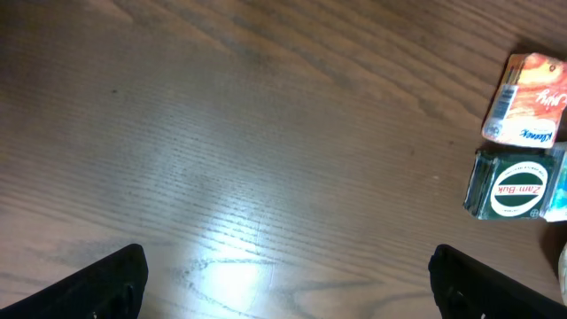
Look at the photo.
Input: I want to know the distance between the gripper fingertips and the orange pack. I need it in centimetres.
Output: 26 centimeters.
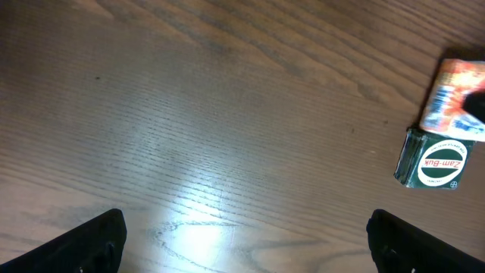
Input: I want to know the distance between the gripper fingertips and the dark green Zam-Buk box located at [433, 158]. I need it in centimetres.
Output: 26 centimeters.
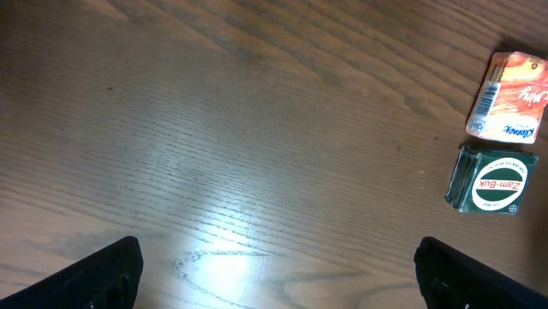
Input: I want to know the distance between the gripper fingertips and the dark green Zam-Buk box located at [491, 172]. I need it in centimetres.
Output: 26 centimeters.
